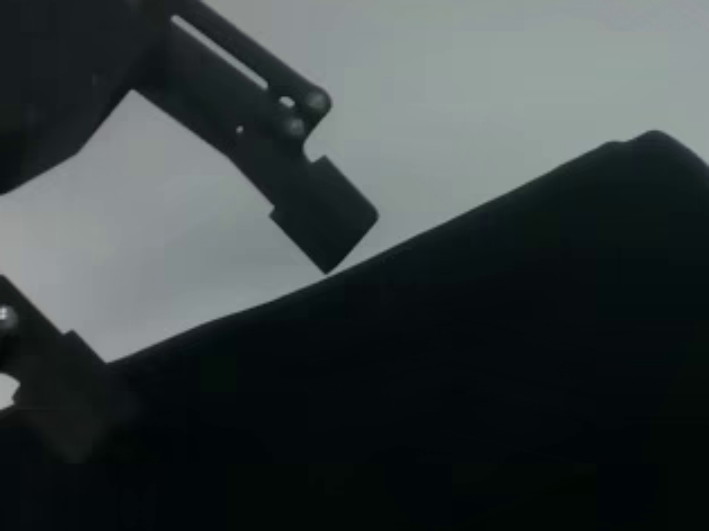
The range from the camera to pixel (536, 158) is 47.3 centimeters.
From where the picture was taken, pixel (392, 390) is about 38.3 centimeters away.
The straight-line distance between pixel (392, 390) and pixel (536, 158) is 12.7 centimeters.
